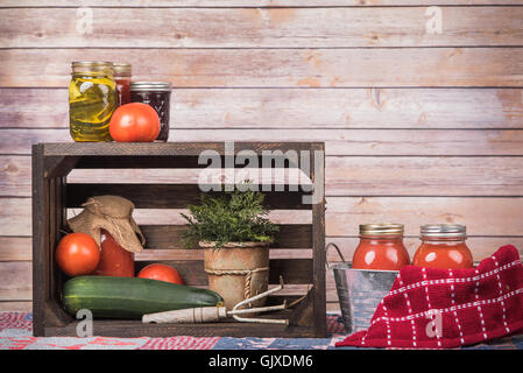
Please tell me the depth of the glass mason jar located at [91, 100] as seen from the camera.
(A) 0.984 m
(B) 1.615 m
(B) 1.615 m
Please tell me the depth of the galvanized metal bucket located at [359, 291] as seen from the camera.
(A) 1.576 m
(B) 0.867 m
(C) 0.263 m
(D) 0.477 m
(A) 1.576 m
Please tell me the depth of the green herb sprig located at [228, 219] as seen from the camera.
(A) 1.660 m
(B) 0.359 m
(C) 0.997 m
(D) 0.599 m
(A) 1.660 m
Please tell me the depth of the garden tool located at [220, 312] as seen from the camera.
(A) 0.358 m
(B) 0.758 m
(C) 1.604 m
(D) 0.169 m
(C) 1.604 m
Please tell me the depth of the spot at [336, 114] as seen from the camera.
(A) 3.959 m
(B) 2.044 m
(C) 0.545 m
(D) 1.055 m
(B) 2.044 m
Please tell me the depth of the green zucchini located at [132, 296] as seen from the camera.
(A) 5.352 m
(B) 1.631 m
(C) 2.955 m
(B) 1.631 m
